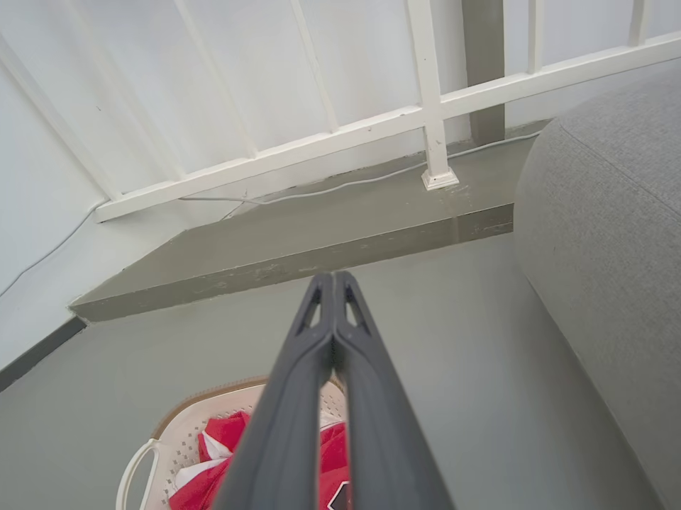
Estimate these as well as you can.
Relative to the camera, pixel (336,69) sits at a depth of 0.880 meters.
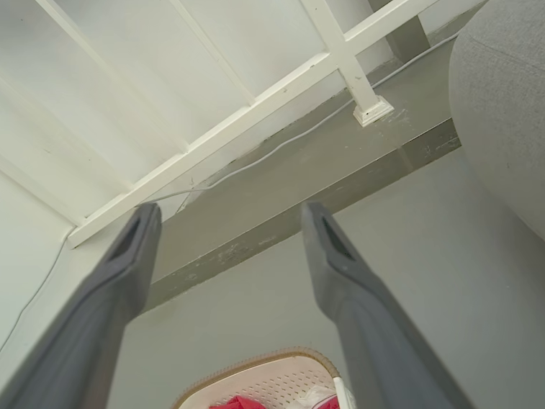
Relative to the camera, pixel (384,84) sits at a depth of 0.884 meters.
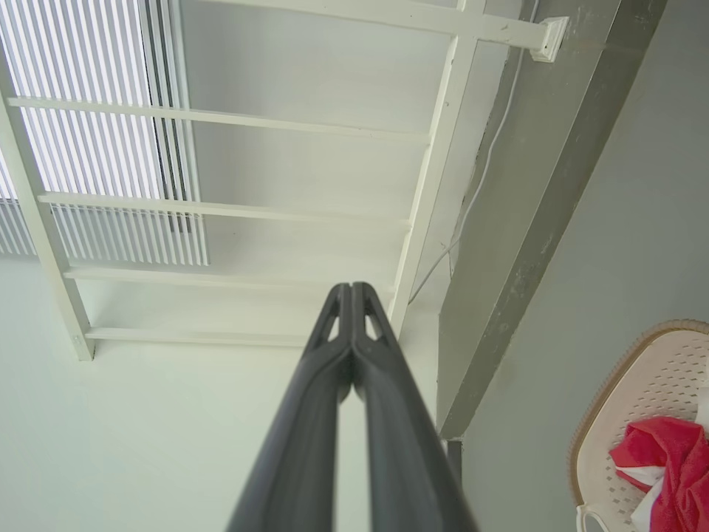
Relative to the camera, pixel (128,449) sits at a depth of 0.944 meters.
